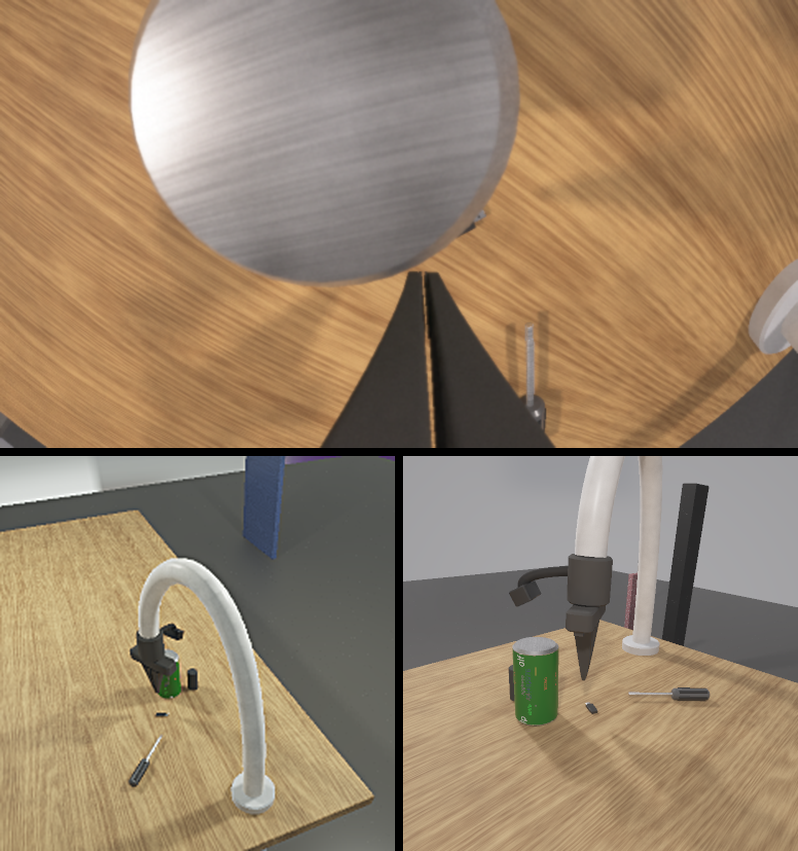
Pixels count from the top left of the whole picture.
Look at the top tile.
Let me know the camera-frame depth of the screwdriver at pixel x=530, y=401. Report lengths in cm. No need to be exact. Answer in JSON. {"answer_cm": 25}
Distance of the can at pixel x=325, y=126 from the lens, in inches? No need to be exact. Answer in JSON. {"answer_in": 2}
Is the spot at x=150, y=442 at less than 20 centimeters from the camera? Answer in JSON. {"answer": false}
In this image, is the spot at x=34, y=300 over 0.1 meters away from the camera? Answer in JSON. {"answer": true}
